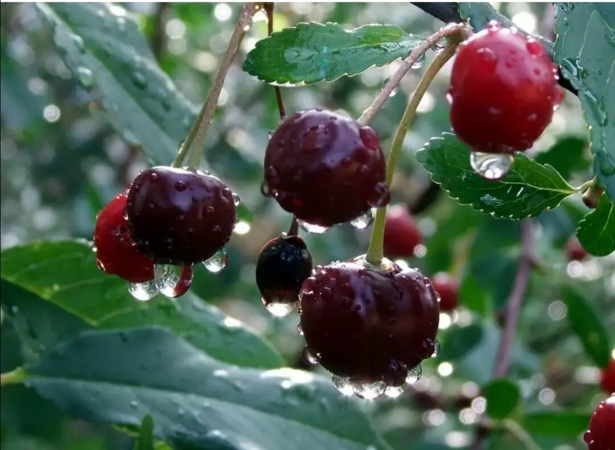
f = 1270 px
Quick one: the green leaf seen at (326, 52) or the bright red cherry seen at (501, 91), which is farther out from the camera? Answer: The green leaf
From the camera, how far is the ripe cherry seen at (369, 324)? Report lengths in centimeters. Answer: 17.7cm
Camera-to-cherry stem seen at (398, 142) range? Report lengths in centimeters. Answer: 17.3cm
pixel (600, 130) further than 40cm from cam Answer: No
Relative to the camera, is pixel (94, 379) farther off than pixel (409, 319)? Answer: Yes
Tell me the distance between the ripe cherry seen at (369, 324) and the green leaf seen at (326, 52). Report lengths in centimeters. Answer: 4.2cm
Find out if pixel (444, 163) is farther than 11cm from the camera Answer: Yes
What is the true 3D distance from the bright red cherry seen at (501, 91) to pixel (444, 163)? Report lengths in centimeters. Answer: 4.6cm
